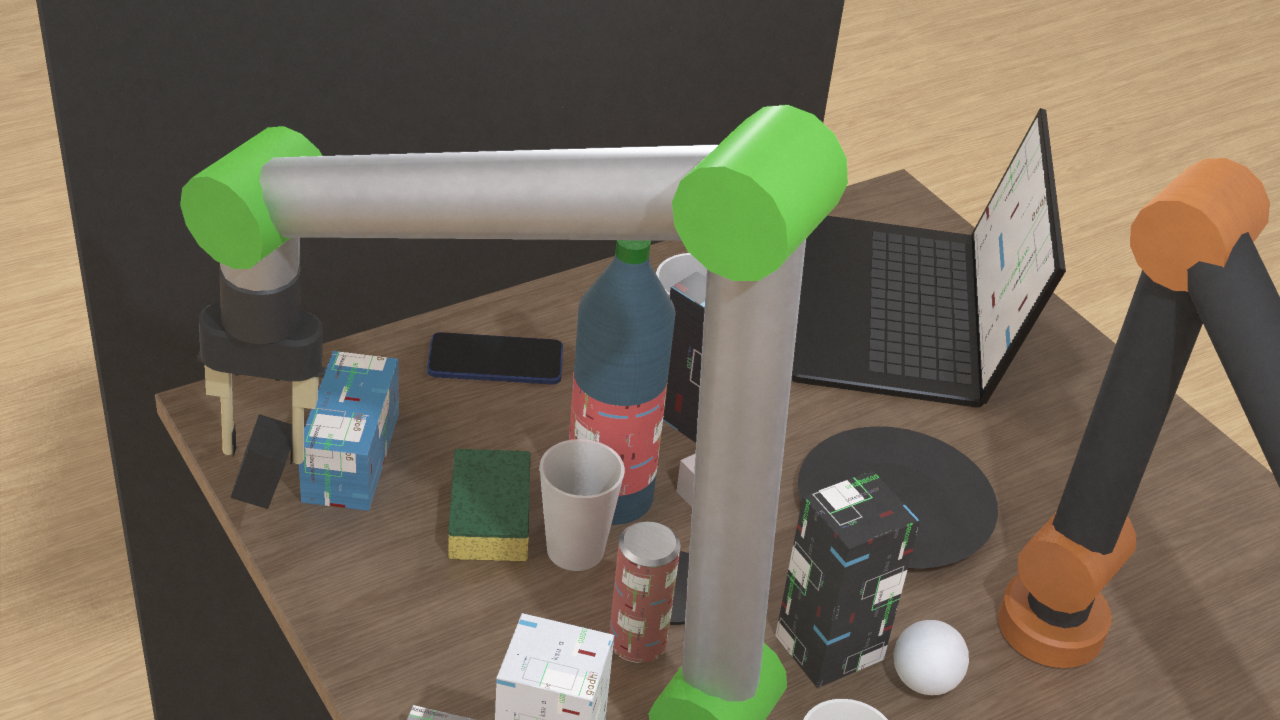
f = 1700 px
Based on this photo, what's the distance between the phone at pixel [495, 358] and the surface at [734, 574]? ~0.64 metres
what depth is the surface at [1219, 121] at ~4.15 metres
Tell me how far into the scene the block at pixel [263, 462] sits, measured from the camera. ~1.50 metres
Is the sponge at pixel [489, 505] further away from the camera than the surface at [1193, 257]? yep
